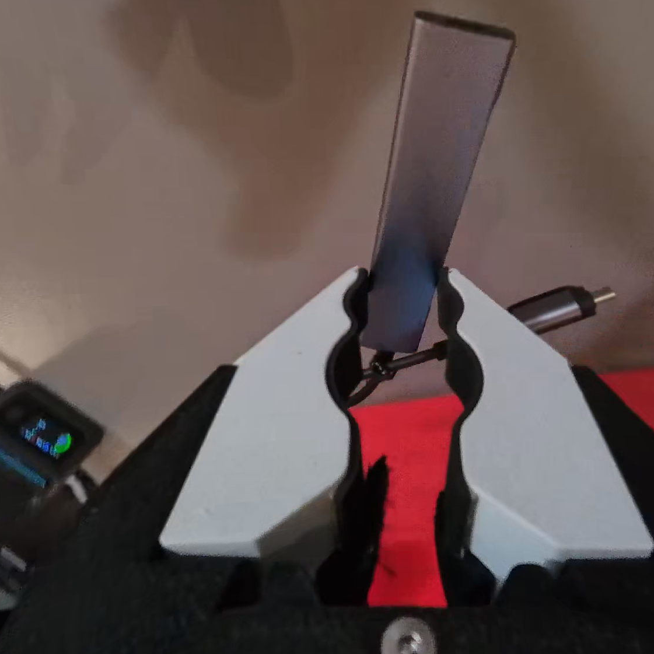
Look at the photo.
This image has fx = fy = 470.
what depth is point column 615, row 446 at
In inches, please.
~2.8 in.
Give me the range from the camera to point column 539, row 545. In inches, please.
~2.4 in.
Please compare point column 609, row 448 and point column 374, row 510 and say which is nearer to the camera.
Point column 609, row 448.
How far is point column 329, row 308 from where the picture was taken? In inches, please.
~4.5 in.
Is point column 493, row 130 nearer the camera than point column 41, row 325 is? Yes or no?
Yes.
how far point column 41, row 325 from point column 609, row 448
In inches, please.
~14.8 in.
